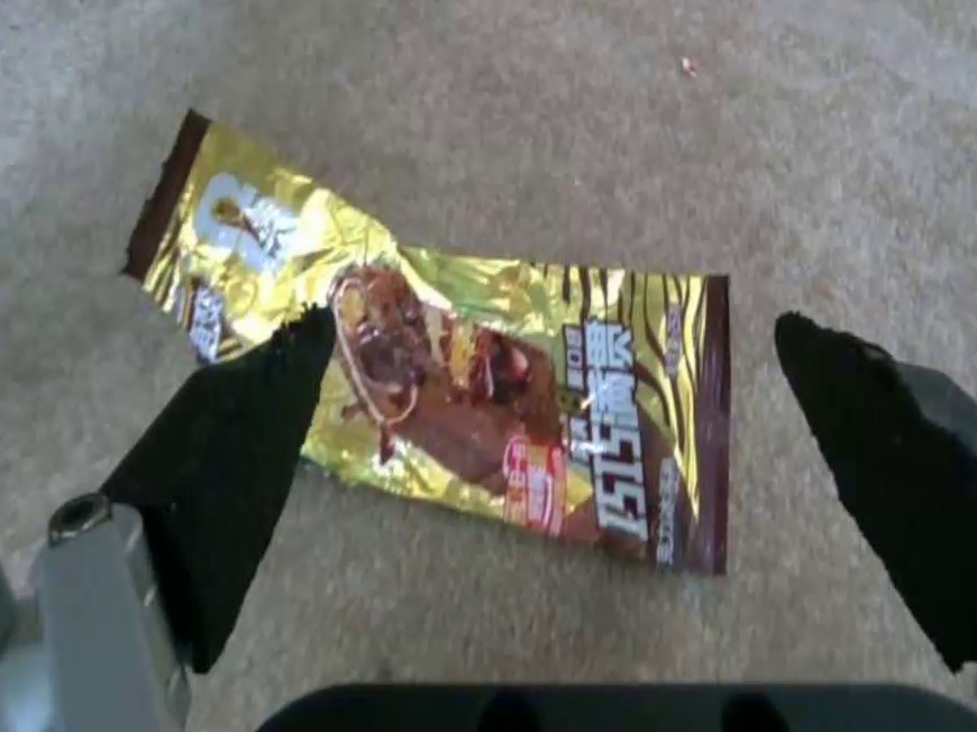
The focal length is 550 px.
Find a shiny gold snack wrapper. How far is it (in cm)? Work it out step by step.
Position in the image: (548, 399)
Edge pixels: (128, 253), (729, 440)
Apparent size = √((729 - 128)² + (440 - 253)²) = 629 px
Actual size ≈ 20.6 cm
Distance from the camera = focal length × actual size / apparent size = 550 × 20.6 / 629 = 18.0 cm
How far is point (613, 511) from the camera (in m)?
0.181
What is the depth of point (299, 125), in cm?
26.3
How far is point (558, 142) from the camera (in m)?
0.271
